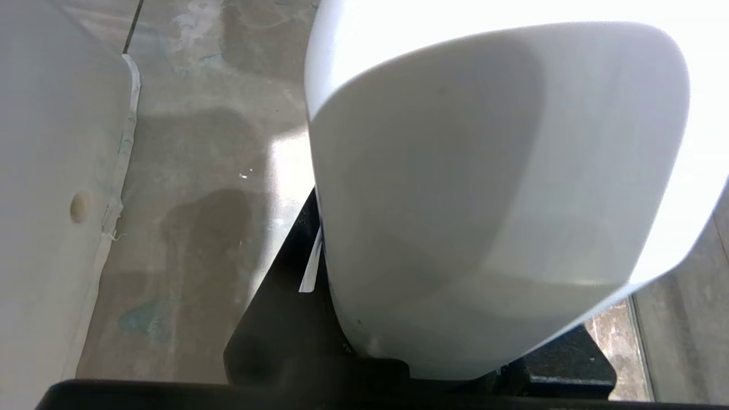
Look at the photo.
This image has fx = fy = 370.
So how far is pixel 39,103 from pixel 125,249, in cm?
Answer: 9.9 cm
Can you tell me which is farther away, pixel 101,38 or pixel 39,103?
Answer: pixel 101,38
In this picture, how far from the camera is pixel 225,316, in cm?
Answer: 23.8 cm
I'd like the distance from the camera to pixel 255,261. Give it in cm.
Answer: 25.3 cm
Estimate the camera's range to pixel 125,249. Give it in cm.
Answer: 23.7 cm
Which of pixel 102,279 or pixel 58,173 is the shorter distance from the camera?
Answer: pixel 58,173
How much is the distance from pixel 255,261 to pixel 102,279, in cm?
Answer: 9.4 cm
